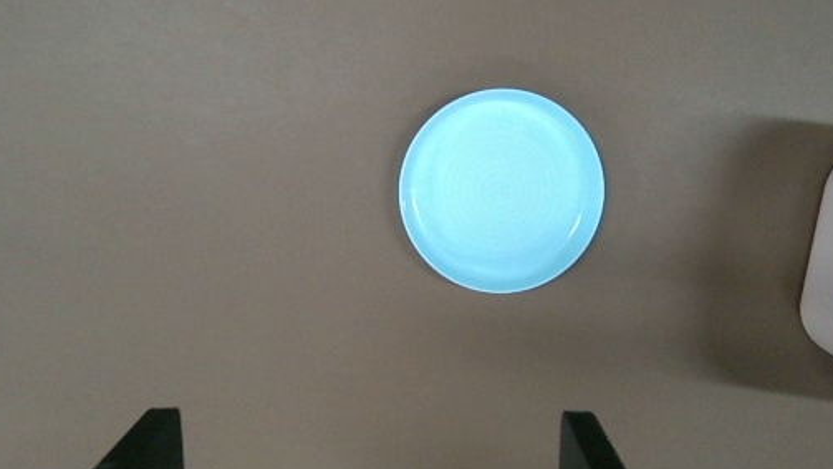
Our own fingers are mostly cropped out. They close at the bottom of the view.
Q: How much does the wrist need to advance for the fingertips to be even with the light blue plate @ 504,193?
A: 43.3cm.
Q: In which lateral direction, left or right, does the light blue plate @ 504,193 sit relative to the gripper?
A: Right.
